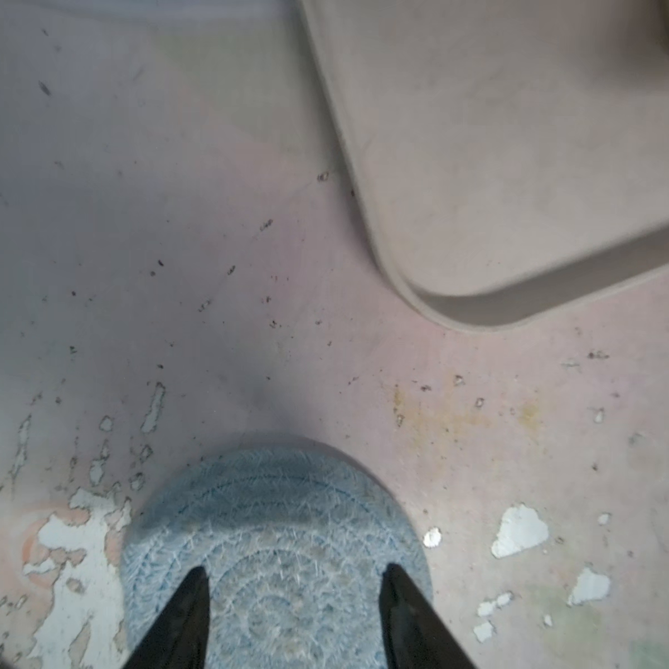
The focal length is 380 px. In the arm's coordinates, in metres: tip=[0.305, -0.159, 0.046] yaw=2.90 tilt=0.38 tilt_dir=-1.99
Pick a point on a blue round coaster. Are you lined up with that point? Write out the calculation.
Blue round coaster: at (294, 531)
Going straight down, the gripper lands at: (283, 504)
Offset right in the image ≈ 0.003 m
Offset up in the image ≈ -0.009 m
Image right, in the arm's axes = (cos(yaw), sin(yaw)) = (cos(2.90), sin(2.90)) = (-0.971, 0.239)
Image up, in the arm's axes = (-sin(yaw), cos(yaw)) = (-0.239, -0.971)
Move = offset right * image right + offset up * image up = 0.003 * (-0.971, 0.239) + (-0.009) * (-0.239, -0.971) = (-0.001, 0.009) m
Goal = tip + move = (0.305, -0.159) + (-0.001, 0.009) = (0.304, -0.150) m
Length of the move = sqrt((-0.001)^2 + 0.009^2) = 0.009 m
Lined up (within 0.02 m)? 0.009 < 0.02, so yes
